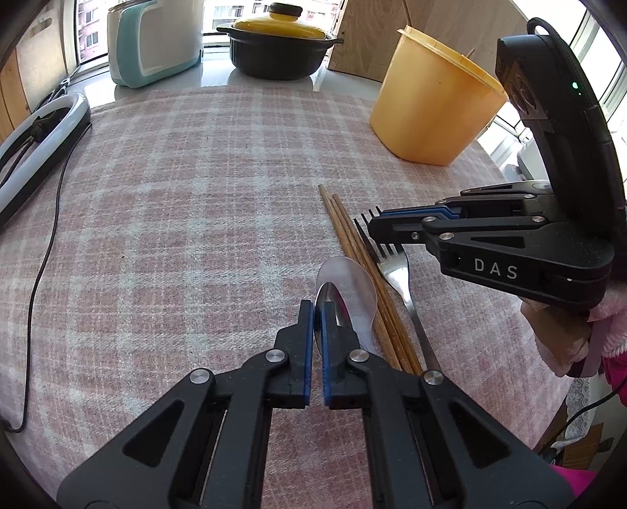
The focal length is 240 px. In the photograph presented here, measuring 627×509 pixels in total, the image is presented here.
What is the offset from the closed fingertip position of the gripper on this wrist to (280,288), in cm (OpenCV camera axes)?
(-2.1, -0.9, 1.7)

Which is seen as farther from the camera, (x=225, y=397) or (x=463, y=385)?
(x=463, y=385)

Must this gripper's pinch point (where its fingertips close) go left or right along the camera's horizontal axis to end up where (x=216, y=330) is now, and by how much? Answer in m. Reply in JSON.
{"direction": "left", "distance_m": 0.056}

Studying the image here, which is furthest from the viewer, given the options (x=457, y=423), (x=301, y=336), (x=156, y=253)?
(x=156, y=253)

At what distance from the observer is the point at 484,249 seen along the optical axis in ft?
0.260

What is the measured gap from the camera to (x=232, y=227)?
0.159 meters

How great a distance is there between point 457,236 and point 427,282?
9.2cm

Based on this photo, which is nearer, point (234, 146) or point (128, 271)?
point (128, 271)

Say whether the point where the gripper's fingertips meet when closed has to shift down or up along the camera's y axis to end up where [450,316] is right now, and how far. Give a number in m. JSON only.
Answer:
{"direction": "down", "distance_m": 0.021}

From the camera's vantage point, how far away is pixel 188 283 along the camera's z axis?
13.2cm

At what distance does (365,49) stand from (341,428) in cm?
54.7

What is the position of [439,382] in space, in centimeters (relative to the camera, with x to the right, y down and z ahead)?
(4.1, 4.4, 6.2)

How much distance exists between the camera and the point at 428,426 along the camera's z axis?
5.2 cm

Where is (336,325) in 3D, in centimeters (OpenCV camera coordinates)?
(0.9, 3.2, 9.6)

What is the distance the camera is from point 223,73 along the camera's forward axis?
27.9cm

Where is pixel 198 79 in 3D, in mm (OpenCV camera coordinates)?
(-168, -244, 258)

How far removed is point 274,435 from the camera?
10.2 centimetres

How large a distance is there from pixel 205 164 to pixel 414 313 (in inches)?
7.96

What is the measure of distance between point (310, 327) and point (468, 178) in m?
0.323

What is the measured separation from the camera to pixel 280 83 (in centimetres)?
29.0

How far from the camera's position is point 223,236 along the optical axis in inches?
6.06

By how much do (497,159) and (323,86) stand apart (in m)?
0.407

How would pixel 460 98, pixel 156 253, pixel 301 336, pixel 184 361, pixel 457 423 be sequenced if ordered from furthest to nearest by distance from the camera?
pixel 460 98 → pixel 156 253 → pixel 184 361 → pixel 301 336 → pixel 457 423

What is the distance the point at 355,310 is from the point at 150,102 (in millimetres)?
324

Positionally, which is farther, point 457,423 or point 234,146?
point 234,146

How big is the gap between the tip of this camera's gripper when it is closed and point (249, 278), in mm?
46

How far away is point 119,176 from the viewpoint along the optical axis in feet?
0.499
